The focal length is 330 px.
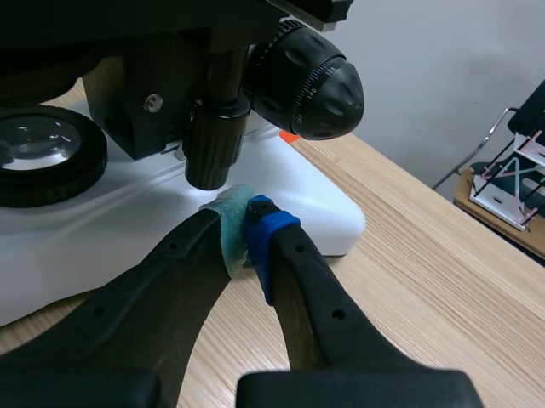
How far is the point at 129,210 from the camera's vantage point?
17.4 centimetres

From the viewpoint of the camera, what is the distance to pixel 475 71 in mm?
1018

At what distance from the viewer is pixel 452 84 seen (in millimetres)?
1062

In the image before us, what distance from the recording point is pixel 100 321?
0.063 meters

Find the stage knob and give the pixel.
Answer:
[210, 150]

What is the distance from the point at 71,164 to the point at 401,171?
340 mm

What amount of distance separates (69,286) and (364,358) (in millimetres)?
172

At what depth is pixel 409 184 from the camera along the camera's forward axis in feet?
1.244

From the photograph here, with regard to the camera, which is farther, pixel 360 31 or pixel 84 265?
pixel 360 31

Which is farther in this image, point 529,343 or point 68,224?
point 529,343

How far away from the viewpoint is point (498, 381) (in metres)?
0.238

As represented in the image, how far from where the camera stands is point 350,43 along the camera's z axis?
1091 mm

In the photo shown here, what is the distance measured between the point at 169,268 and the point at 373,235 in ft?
0.824

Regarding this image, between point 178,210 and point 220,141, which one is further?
point 178,210

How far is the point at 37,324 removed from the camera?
0.183 meters

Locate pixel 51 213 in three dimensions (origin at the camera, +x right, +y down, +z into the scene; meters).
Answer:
(-0.105, 0.005, 0.153)

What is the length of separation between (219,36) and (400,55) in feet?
3.657

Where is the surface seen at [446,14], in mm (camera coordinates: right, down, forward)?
(486, -544, 947)
